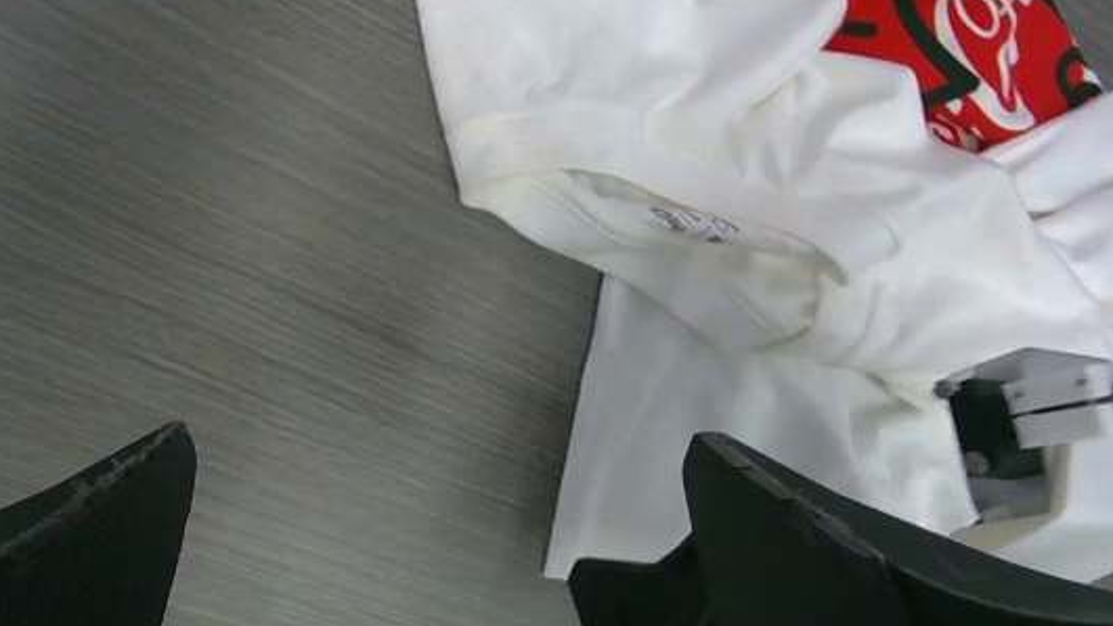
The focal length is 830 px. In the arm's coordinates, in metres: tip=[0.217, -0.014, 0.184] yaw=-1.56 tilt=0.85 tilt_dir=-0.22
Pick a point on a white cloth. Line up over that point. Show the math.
White cloth: pixel (646, 109)
Going straight down, the gripper lands at: (339, 372)
Offset right in the image ≈ 0.123 m
Offset up in the image ≈ 0.105 m
Image right, in the arm's axes = (cos(yaw), sin(yaw)) = (cos(-1.56), sin(-1.56)) = (0.011, -1.000)
Image up, in the arm's axes = (-sin(yaw), cos(yaw)) = (1.000, 0.011)
Move = offset right × image right + offset up × image up = 0.123 × (0.011, -1.000) + 0.105 × (1.000, 0.011) = (0.106, -0.122) m
Goal = tip + move = (0.217, -0.014) + (0.106, -0.122) = (0.323, -0.136) m
Length of the move = √(0.106² + (-0.122)²) = 0.162 m
Lined up to begin with (within 0.02 m)? 0.162 ≥ 0.02, so no
